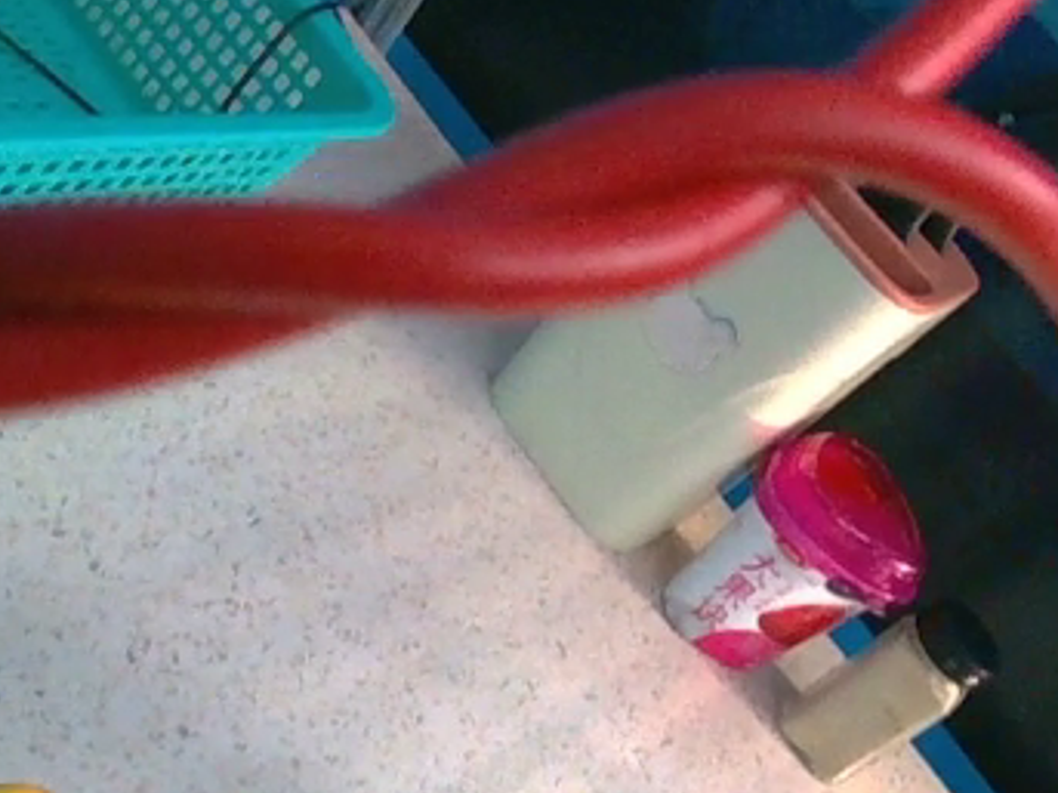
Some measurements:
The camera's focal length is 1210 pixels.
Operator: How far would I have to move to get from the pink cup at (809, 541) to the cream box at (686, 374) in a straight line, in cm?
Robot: ~9.5 cm
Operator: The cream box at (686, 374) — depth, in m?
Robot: ~0.562 m
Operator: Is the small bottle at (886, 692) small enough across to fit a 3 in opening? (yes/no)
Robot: yes
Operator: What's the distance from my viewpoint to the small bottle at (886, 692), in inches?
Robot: ~22.5 in
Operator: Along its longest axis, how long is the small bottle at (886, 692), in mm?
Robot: ~114 mm
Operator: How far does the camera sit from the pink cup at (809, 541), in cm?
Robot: ~54.5 cm
